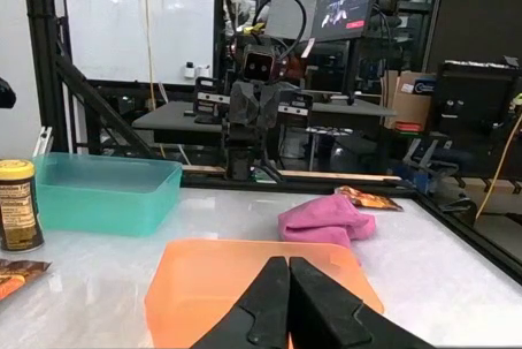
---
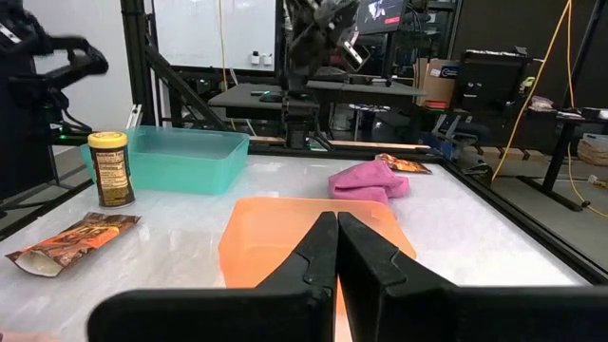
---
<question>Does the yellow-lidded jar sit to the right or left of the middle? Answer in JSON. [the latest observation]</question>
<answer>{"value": "left"}</answer>
